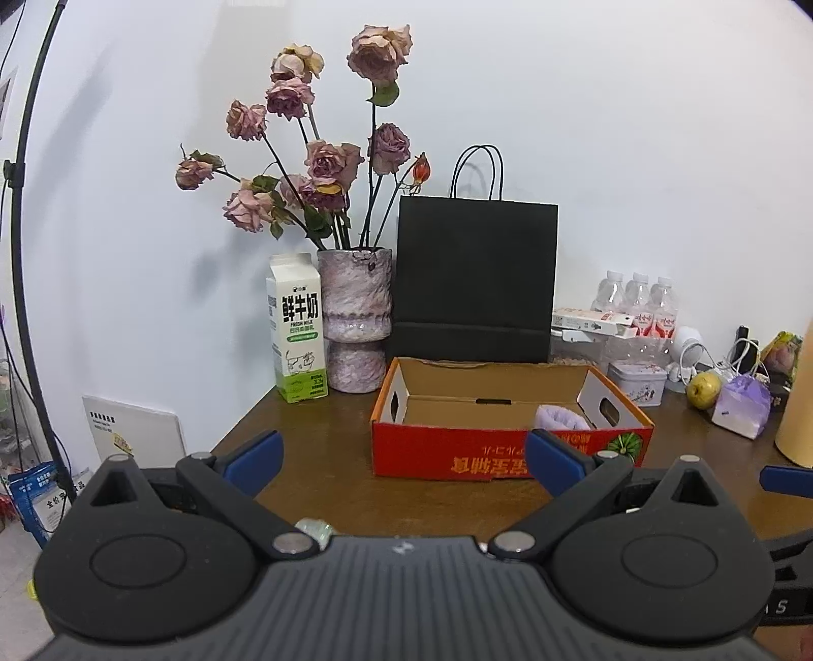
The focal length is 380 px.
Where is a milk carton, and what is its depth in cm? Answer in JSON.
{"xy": [294, 288], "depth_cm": 54.6}
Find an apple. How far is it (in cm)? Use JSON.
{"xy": [704, 389], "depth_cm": 51.0}
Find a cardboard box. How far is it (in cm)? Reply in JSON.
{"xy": [470, 432], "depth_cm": 37.3}
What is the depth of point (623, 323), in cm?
53.1
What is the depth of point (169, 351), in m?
0.77
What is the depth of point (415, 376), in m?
0.60
